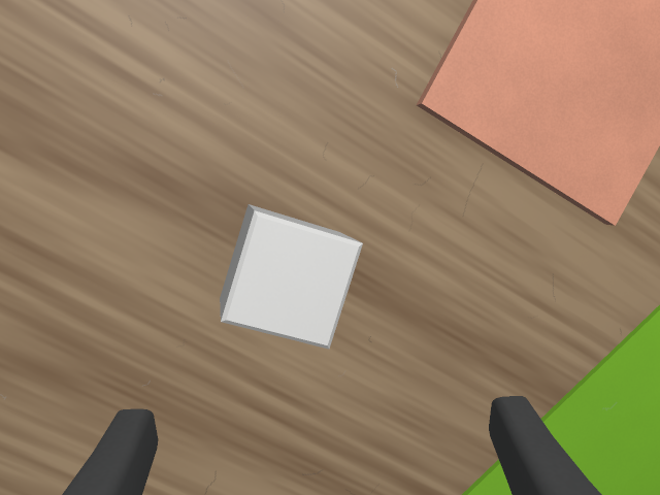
1. Checking: how far is pixel <505, 279> from my camera right now? Reply in plain English.
Maybe 189 millimetres.
2. Checking: how far is the tile at pixel <558, 93> from my camera right now? Reply in plain English.
Maybe 178 millimetres.
3. Checking: how far is the block at pixel <288, 277> from my camera right now? Reply in plain English.
Maybe 144 millimetres.
4. Checking: how far is pixel <576, 10> from my camera right now? Reply in plain English.
Maybe 176 millimetres.
5. Checking: how far is pixel <114, 33> from my camera right now? Reply in plain English.
Maybe 155 millimetres.
6. Checking: how far is pixel <326, 47> from my camera right now? Reply in plain English.
Maybe 167 millimetres.
7. I want to know how far pixel <592, 66> is from the camera. Reply in plain English.
It's roughly 179 millimetres from the lens.
8. Tell me how far into the scene pixel <576, 421> sits, measured from the camera. Reply in plain English.
Somewhere near 199 millimetres.
